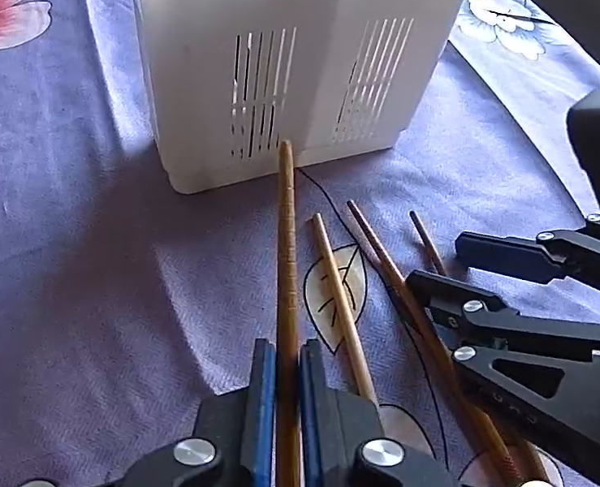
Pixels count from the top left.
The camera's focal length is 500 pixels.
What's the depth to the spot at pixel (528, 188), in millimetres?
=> 282 mm
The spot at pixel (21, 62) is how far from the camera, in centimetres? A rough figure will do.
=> 28 cm
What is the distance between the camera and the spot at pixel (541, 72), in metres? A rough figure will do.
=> 0.35 m
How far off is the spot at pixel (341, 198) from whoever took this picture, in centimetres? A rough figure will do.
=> 26 cm
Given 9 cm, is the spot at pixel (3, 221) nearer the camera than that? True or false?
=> false
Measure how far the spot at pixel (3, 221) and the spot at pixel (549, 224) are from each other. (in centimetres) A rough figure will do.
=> 30 cm
